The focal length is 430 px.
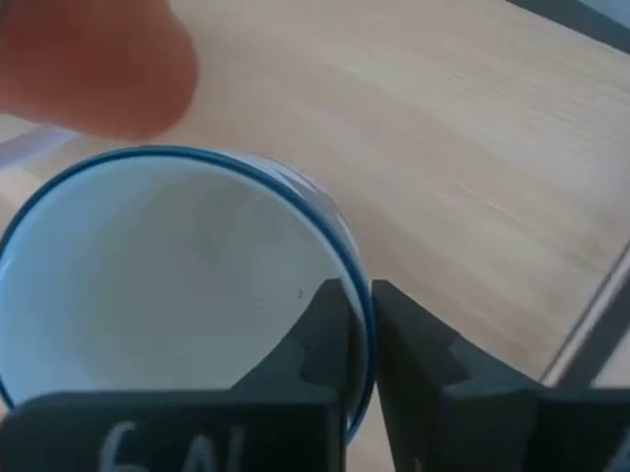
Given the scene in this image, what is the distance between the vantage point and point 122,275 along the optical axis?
0.397ft

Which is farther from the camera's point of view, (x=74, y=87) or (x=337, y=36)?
(x=337, y=36)

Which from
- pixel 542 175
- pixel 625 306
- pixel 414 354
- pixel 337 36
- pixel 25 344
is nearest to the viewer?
pixel 414 354

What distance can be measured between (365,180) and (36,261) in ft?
0.47

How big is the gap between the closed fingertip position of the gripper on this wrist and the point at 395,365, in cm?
3.3

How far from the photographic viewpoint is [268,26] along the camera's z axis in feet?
0.73

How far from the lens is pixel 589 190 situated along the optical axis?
186mm

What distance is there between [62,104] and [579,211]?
0.734 ft

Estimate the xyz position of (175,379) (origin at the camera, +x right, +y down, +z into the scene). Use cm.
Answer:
(-4.1, 4.2, 12.3)

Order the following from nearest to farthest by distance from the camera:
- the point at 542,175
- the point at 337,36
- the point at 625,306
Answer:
the point at 625,306 → the point at 542,175 → the point at 337,36

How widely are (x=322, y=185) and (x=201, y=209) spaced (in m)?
0.10

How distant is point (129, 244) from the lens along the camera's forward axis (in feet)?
0.39

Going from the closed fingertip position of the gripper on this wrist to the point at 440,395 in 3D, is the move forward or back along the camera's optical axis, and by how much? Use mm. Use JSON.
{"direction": "back", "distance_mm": 52}

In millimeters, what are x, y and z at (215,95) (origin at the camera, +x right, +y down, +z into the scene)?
(-53, -75, 226)

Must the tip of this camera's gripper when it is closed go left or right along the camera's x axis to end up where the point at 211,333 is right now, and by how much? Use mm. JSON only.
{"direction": "left", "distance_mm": 42}

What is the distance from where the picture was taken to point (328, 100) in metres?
0.21

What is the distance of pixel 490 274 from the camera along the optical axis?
0.19 m

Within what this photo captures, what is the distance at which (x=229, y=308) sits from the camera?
0.13 meters

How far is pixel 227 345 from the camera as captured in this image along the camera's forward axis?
12.5 centimetres

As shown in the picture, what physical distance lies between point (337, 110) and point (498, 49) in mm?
80

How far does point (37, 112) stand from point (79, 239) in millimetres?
94

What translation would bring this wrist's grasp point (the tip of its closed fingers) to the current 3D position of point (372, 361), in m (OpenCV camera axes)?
(0.001, 0.008, -0.020)

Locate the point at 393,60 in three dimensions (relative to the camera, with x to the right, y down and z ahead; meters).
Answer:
(0.038, -0.086, 0.207)

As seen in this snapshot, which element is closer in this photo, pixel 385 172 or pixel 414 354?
pixel 414 354

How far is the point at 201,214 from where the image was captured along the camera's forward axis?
0.383 feet

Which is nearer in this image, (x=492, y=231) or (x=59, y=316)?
(x=59, y=316)

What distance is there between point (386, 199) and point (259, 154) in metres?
0.07
